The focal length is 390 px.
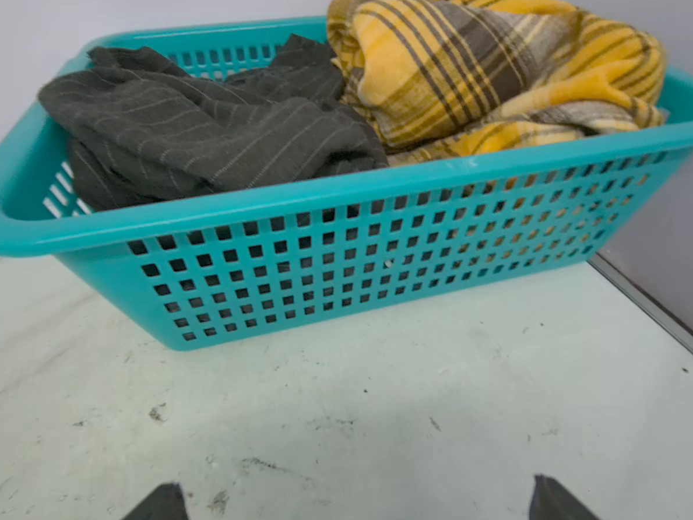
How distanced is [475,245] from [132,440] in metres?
0.192

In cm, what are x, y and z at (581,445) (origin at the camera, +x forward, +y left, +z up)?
(17.8, -11.0, -8.1)

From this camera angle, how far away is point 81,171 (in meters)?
0.188

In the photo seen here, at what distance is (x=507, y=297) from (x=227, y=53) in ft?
0.918

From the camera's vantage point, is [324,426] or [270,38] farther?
[270,38]

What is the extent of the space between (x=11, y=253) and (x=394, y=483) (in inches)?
6.41

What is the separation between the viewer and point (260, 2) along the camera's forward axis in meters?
0.335

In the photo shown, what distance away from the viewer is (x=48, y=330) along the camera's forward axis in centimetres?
23.6

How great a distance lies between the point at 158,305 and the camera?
0.179 metres

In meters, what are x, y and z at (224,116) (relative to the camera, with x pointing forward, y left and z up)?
(0.223, 0.067, 0.074)

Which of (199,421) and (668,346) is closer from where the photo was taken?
(199,421)

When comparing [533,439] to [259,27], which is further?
[259,27]

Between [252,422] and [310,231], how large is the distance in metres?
0.094

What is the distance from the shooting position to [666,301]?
25.7 cm

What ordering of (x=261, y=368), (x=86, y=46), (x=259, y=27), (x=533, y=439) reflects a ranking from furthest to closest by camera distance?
(x=259, y=27), (x=86, y=46), (x=261, y=368), (x=533, y=439)

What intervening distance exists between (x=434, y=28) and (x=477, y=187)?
108mm

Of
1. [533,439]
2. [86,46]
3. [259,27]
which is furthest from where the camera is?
[259,27]

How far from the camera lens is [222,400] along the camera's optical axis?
0.199 meters

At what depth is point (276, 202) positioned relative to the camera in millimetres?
138

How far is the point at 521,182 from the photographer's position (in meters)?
0.178

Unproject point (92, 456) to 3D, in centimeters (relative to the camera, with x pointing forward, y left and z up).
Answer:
(17.9, 11.7, -8.5)

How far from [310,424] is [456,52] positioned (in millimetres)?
206

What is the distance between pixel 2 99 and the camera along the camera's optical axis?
314 mm
